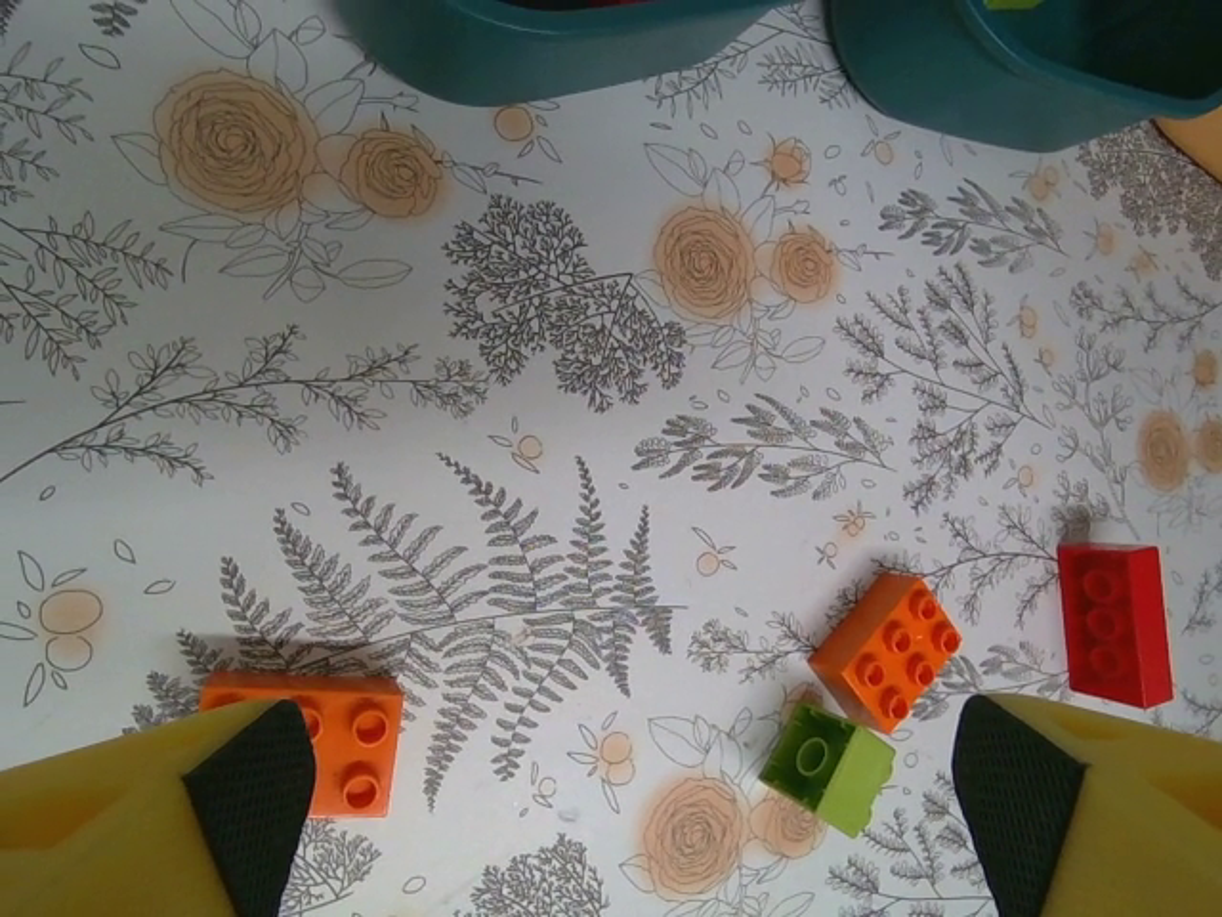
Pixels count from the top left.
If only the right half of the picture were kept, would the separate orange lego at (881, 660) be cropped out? no
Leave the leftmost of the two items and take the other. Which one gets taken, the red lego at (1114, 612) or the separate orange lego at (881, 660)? the red lego
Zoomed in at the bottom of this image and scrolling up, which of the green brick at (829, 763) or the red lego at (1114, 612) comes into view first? the green brick
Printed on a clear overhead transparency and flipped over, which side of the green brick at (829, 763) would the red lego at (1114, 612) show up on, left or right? left
